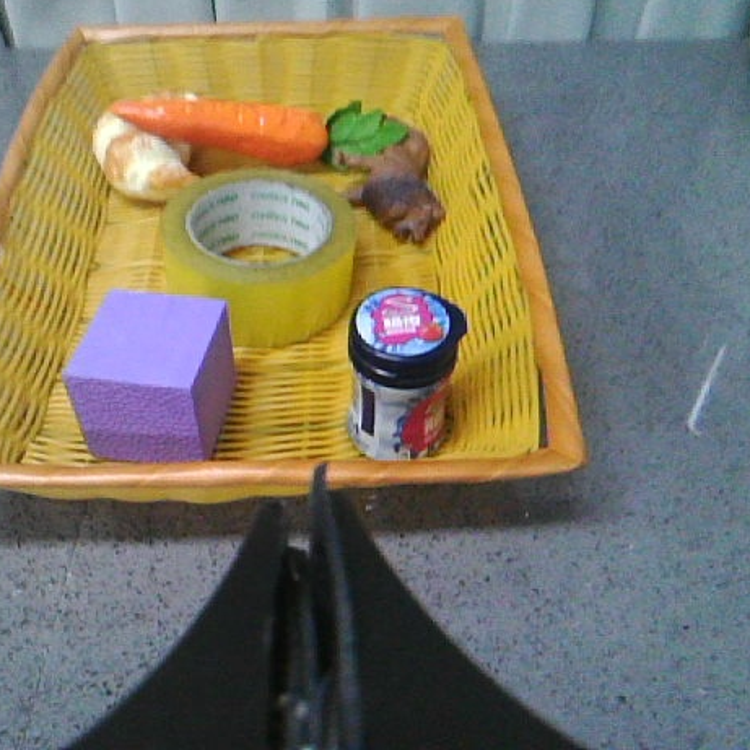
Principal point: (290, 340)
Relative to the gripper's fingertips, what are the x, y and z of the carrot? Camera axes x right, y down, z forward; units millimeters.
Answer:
(-8, -167, 411)
